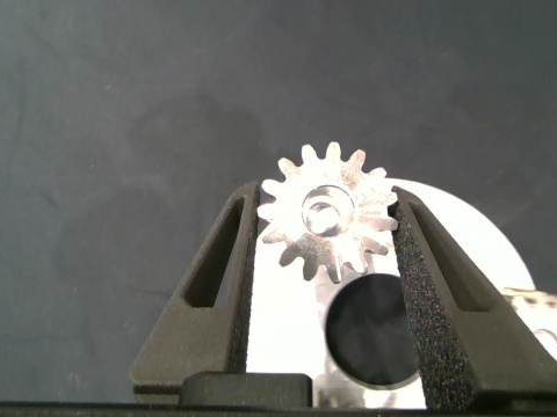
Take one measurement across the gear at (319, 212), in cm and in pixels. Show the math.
Physical size ≈ 3.6 cm
Opposite edges: (258, 212), (386, 212)
Apparent size = 386 - 258 = 128 px
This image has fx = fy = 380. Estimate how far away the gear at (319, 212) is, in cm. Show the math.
Distance = focal length × physical size / apparent size = 380 × 3.6 / 128 = 10.7 cm
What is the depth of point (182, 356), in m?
0.067
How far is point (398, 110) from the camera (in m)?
0.188
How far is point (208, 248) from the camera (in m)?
0.092
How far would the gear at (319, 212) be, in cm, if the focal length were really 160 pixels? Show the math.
Distance = focal length × physical size / apparent size = 160 × 3.6 / 128 = 4.5 cm
